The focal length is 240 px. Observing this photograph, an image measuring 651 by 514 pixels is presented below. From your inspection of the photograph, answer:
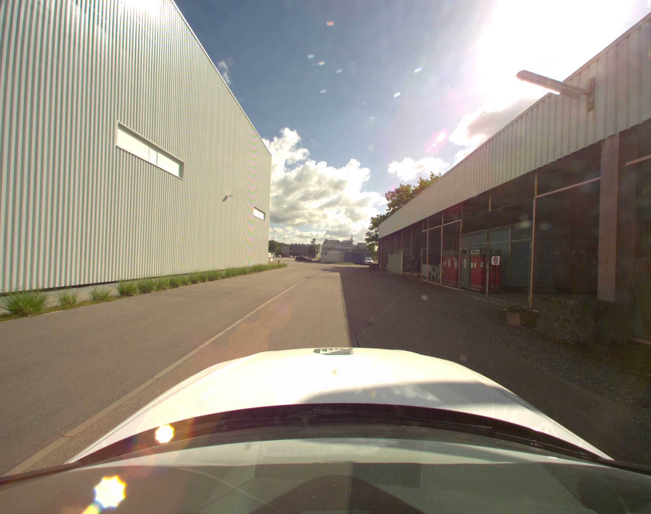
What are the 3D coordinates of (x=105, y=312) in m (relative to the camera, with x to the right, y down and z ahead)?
(-5.49, 1.39, 5.97)

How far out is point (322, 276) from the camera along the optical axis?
19616 millimetres

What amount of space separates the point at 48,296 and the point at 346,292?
880 cm

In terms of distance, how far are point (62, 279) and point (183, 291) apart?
3525mm

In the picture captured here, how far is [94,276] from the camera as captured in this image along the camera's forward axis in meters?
9.13

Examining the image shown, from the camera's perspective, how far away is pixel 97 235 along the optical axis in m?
9.24

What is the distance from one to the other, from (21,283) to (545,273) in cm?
1831

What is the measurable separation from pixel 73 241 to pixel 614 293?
14.7 meters

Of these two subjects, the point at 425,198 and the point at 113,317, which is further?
the point at 425,198

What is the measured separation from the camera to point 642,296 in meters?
4.38

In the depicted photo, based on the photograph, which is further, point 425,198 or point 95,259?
point 425,198

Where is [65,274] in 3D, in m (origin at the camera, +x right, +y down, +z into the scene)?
(-8.86, 0.64, 8.18)

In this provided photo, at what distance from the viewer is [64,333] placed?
449 centimetres

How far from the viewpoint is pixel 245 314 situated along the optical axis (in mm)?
6463

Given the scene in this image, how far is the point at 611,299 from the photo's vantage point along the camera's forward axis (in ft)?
15.2

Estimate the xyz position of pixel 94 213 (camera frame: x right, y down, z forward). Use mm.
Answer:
(-8741, -1535, 9031)

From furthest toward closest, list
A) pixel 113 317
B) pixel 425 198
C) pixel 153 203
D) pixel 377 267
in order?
pixel 377 267 > pixel 425 198 > pixel 153 203 > pixel 113 317

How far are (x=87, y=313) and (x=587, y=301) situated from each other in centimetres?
1056

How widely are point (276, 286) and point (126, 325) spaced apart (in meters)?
7.55

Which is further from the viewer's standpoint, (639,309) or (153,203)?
(153,203)

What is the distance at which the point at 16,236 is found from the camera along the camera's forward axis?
6.91 metres

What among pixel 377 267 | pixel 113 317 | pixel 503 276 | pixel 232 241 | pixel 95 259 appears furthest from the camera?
pixel 377 267

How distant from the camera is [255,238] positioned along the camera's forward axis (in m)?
26.8
